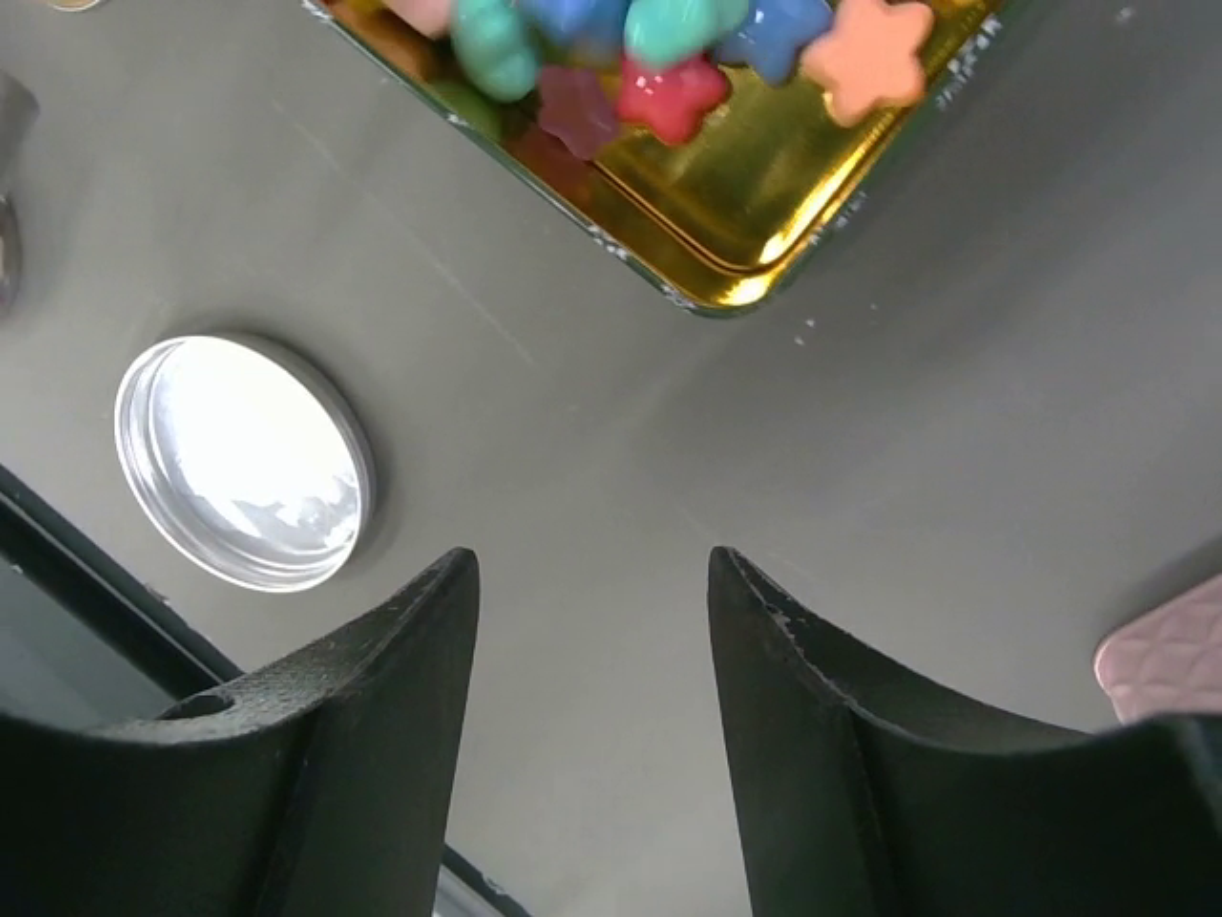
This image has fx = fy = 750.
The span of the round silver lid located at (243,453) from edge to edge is 8.7 cm.
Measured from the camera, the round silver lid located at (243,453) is 24.0 cm away.
